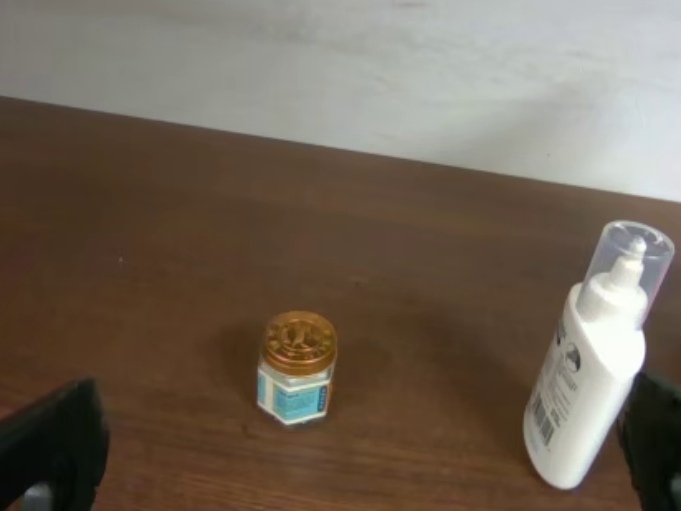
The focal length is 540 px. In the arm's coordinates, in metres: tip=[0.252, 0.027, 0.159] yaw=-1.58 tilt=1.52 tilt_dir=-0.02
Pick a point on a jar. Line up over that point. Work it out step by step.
Jar: at (300, 343)
Going straight down, the gripper lands: below the picture
Error right in the picture ≈ -0.019 m
Error up in the picture ≈ 0.142 m
Picture right, in the arm's axes = (cos(yaw), sin(yaw)) = (cos(-1.58), sin(-1.58)) = (-0.009, -1.000)
Picture up, in the arm's axes = (-sin(yaw), cos(yaw)) = (1.000, -0.009)
Move = error right * picture right + error up * picture up = -0.019 * (-0.009, -1.000) + 0.142 * (1.000, -0.009) = (0.142, 0.018) m
New position = tip + move = (0.252, 0.027) + (0.142, 0.018) = (0.394, 0.045) m
Length of the move = sqrt(0.142^2 + 0.018^2) = 0.143 m
Already lined up (within 0.02 m)? 0.143 >= 0.02, so no
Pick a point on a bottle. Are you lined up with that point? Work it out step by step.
Bottle: at (594, 361)
Going straight down, the gripper lands: below the picture
Error right in the picture ≈ 0.109 m
Error up in the picture ≈ 0.104 m
Picture right, in the arm's axes = (cos(yaw), sin(yaw)) = (cos(-1.58), sin(-1.58)) = (-0.009, -1.000)
Picture up, in the arm's axes = (-sin(yaw), cos(yaw)) = (1.000, -0.009)
Move = error right * picture right + error up * picture up = 0.109 * (-0.009, -1.000) + 0.104 * (1.000, -0.009) = (0.103, -0.110) m
New position = tip + move = (0.252, 0.027) + (0.103, -0.110) = (0.355, -0.083) m
Length of the move = sqrt(0.103^2 + (-0.110)^2) = 0.151 m
Lined up (within 0.02 m)? 0.151 >= 0.02, so no
